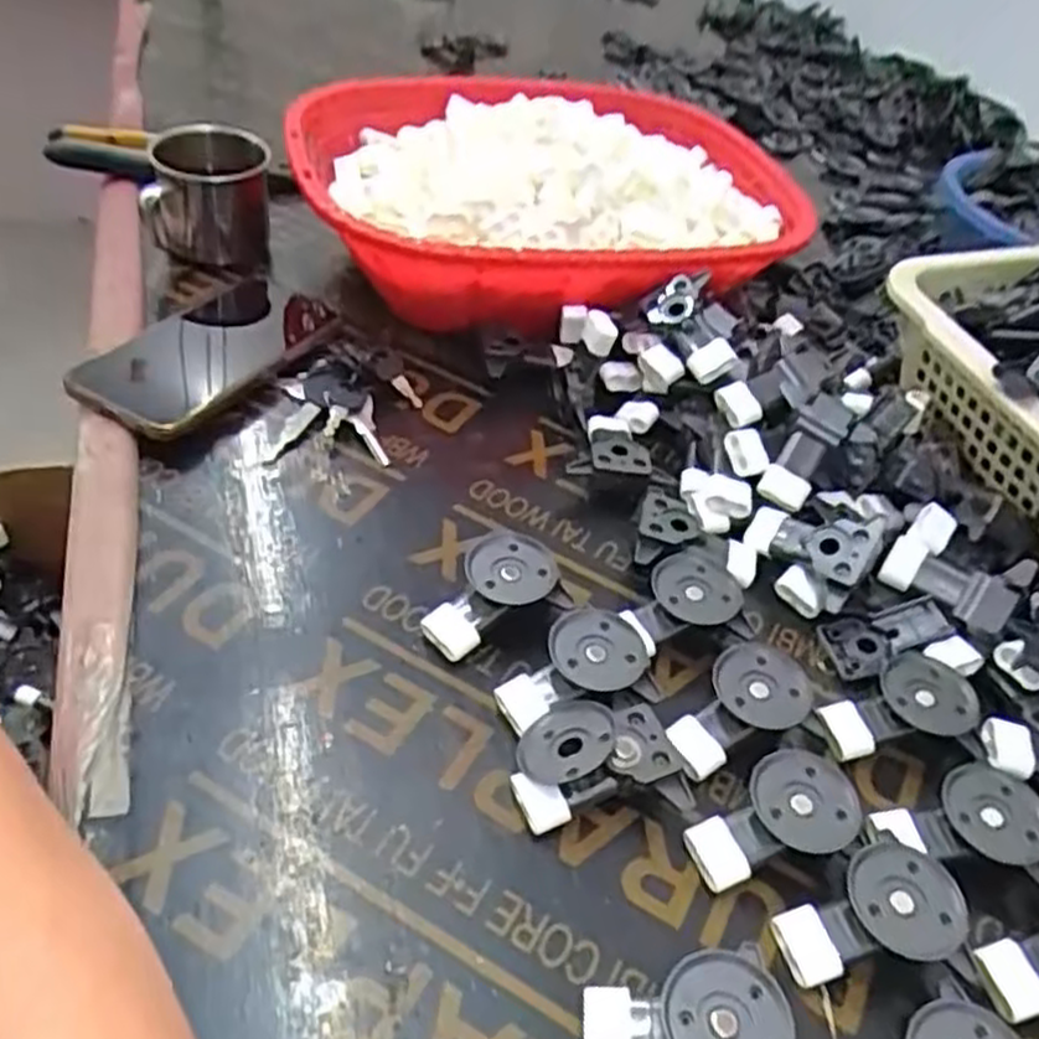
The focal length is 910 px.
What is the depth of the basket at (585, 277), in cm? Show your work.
Endpoints: (308, 204), (813, 204)
Real span ≈ 37.4 cm
Span in the image = 813 - 308 = 505 px
Depth = focal length · real span / span in the image = 910 · 37.4 / 505 = 67.4 cm
